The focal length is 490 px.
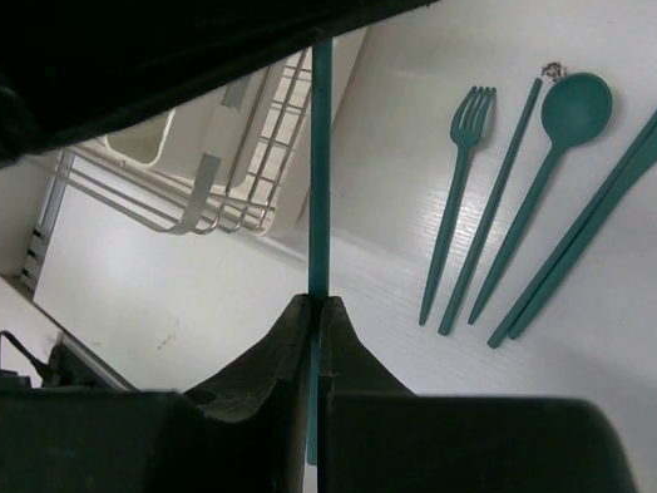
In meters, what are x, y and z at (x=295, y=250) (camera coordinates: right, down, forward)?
(-0.029, 0.003, 0.429)

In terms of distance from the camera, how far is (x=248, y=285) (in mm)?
454

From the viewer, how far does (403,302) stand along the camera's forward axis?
37.0 cm

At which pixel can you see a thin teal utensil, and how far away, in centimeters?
(321, 172), 13.2 centimeters

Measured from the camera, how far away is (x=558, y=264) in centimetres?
31.1

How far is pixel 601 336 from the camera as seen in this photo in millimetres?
297

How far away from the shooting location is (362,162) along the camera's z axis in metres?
0.402

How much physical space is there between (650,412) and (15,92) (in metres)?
0.333

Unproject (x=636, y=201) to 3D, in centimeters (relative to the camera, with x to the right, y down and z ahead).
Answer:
(18.8, -2.8, 29.4)

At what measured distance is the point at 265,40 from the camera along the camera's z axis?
8.7 cm

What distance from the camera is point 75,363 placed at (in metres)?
0.573

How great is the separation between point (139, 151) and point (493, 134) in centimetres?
23.5

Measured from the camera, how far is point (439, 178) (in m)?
0.364

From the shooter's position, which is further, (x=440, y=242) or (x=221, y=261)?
(x=221, y=261)

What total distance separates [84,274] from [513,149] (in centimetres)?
50.7

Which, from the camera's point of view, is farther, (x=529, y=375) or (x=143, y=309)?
(x=143, y=309)

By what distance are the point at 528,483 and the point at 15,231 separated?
2.663 feet

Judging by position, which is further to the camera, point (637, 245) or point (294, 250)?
point (294, 250)
